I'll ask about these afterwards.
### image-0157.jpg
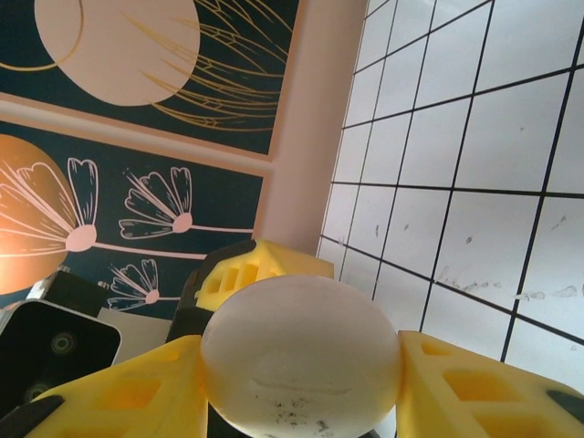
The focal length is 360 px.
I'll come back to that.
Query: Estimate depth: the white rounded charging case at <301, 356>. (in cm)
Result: 7.7 cm
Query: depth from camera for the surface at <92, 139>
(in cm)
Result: 60.6 cm
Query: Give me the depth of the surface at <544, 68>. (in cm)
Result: 30.3 cm
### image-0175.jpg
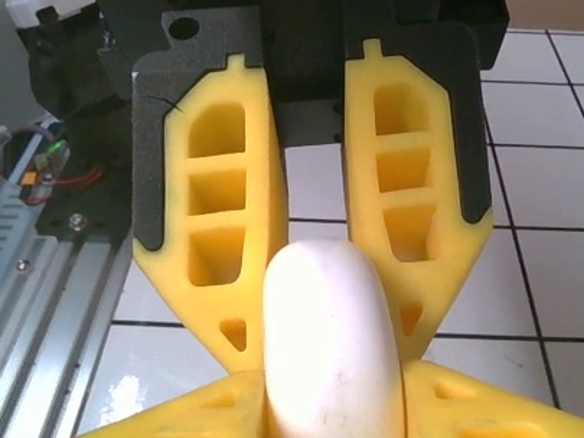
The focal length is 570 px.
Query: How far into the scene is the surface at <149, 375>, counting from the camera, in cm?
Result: 38.1 cm
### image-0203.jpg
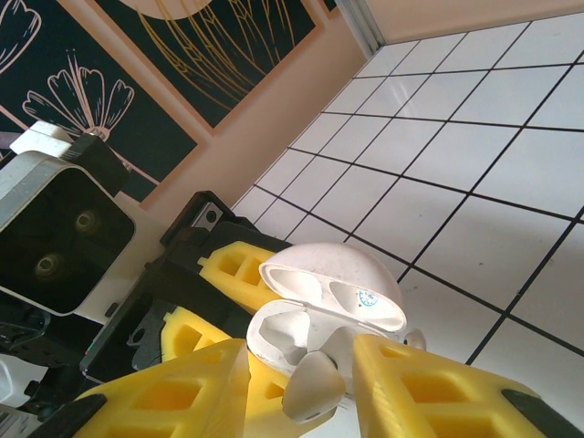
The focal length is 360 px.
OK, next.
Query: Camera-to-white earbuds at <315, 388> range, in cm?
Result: 9.3 cm
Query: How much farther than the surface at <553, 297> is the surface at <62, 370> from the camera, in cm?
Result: 9.5 cm
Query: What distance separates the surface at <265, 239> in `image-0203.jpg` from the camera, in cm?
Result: 14.2 cm
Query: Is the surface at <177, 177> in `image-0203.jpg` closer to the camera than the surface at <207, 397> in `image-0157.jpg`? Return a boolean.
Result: false
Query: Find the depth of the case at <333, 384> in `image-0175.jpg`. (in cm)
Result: 7.9 cm
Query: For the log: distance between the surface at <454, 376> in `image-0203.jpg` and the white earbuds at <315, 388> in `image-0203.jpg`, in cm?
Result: 3.8 cm
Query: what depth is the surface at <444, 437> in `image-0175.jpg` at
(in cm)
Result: 6.7 cm
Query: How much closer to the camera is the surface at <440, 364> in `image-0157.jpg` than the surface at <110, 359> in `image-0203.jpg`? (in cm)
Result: 6.8 cm
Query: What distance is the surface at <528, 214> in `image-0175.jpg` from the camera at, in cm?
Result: 46.3 cm
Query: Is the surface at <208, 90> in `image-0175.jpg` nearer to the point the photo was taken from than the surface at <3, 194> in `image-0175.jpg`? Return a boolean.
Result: true
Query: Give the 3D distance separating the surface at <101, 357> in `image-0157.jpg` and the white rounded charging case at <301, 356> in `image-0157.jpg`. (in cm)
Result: 10.3 cm
